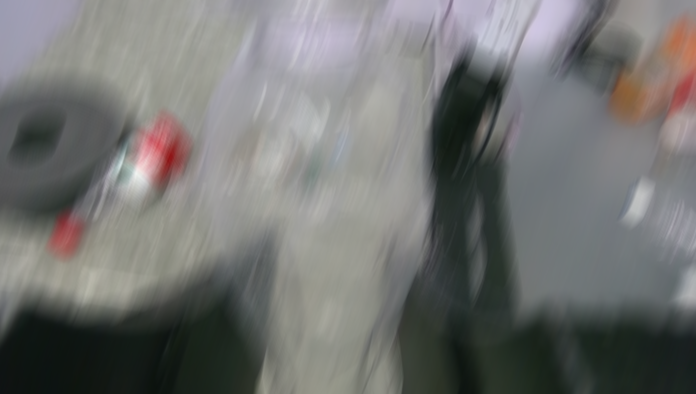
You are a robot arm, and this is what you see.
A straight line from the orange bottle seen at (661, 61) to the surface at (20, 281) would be 103.7 cm long.
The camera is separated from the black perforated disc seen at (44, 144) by 47.9 cm.
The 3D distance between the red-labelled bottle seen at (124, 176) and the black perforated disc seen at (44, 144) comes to 14.0 cm.
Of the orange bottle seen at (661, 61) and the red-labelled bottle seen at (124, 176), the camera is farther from the orange bottle.
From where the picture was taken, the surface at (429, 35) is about 77.8 cm away.
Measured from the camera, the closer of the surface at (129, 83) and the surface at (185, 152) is the surface at (185, 152).
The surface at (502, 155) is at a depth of 60.4 cm.
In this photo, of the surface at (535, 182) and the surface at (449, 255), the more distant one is the surface at (535, 182).
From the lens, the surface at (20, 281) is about 42.0 cm away.
